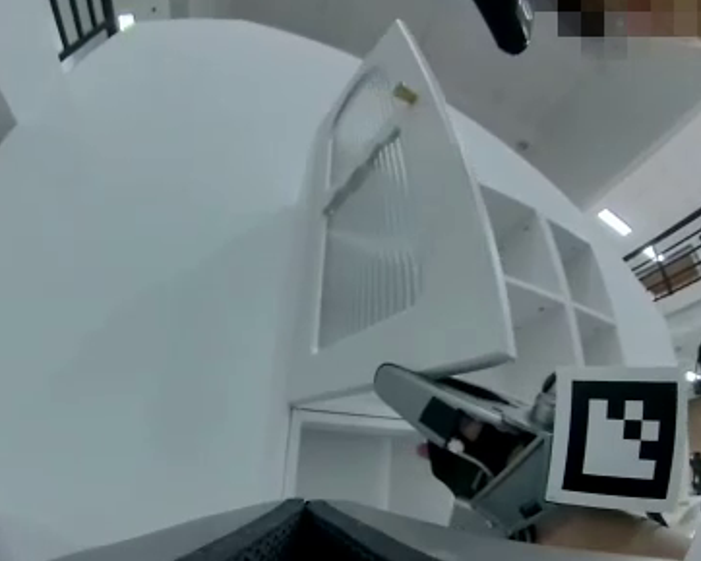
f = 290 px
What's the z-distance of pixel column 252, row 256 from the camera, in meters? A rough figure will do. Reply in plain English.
Close to 0.75 m.
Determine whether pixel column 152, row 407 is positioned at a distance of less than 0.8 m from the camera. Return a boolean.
True
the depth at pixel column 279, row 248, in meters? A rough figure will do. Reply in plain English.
0.79 m, roughly.
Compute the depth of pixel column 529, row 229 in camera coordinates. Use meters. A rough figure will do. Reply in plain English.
It's 0.89 m away.
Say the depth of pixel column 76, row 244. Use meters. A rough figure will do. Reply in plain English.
I'd estimate 0.61 m.
